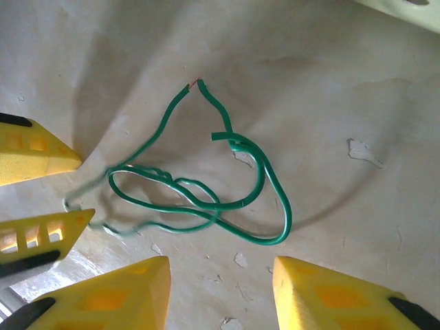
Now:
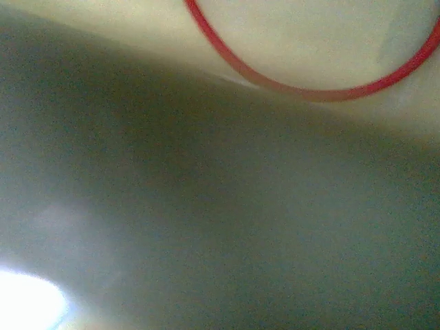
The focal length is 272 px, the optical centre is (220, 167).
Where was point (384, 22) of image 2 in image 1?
out of view
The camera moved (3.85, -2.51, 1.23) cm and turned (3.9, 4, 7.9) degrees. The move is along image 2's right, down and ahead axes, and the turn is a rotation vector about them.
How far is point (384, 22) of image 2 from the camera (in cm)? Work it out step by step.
Match in image 1: out of view, so can't triangulate
Depth by eye: about 7.6 cm
